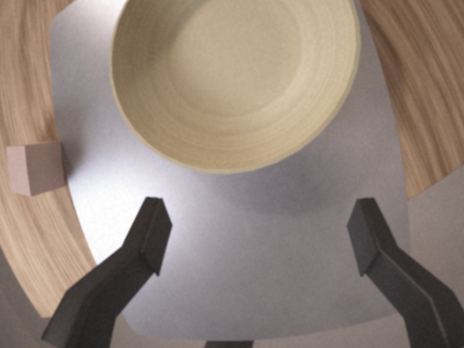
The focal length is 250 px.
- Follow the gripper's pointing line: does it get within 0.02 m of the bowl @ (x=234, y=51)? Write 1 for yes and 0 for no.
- 0
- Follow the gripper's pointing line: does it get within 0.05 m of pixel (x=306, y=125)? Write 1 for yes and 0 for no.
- 1
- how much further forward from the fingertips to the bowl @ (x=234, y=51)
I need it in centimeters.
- The bowl @ (x=234, y=51) is 11.7 cm ahead.
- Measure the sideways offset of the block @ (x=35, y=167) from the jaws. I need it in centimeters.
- About 22.3 cm to the left, I think.
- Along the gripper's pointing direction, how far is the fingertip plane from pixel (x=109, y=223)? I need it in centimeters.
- 6.1 cm forward.
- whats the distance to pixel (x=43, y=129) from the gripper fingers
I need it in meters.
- 0.283 m, roughly.
